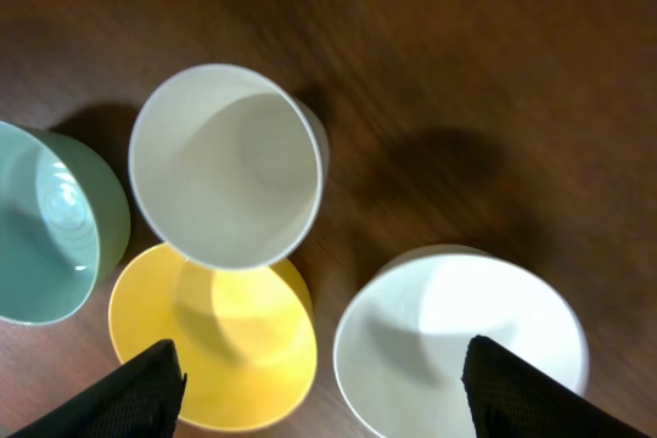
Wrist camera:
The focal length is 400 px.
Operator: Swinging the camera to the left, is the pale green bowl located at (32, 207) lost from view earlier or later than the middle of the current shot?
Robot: later
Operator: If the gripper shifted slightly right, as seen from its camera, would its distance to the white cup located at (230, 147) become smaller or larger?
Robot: larger
